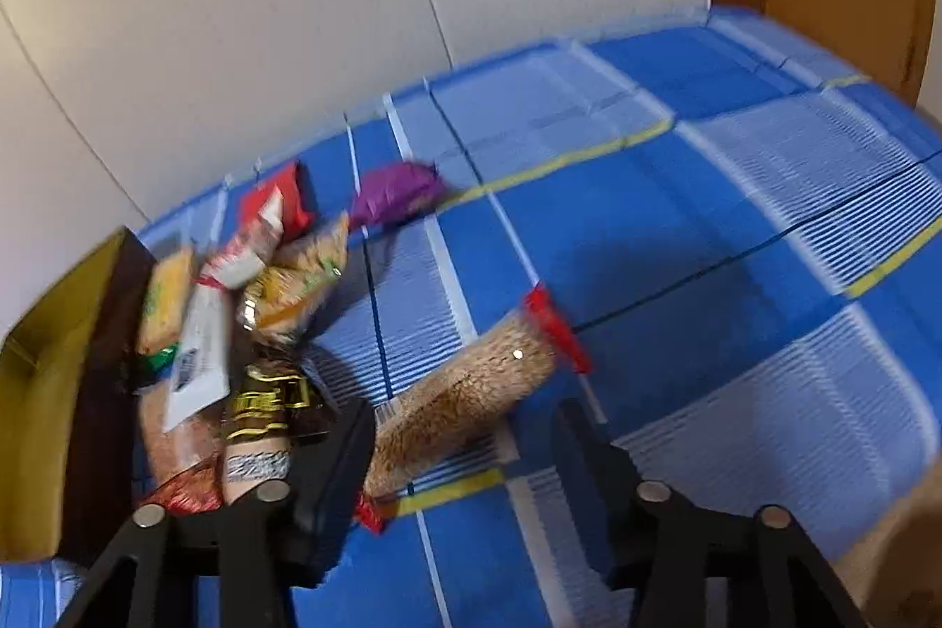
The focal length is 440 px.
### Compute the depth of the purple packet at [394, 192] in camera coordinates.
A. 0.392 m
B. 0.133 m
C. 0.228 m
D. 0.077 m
C. 0.228 m

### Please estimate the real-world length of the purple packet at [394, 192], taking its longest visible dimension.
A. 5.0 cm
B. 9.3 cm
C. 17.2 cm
A. 5.0 cm

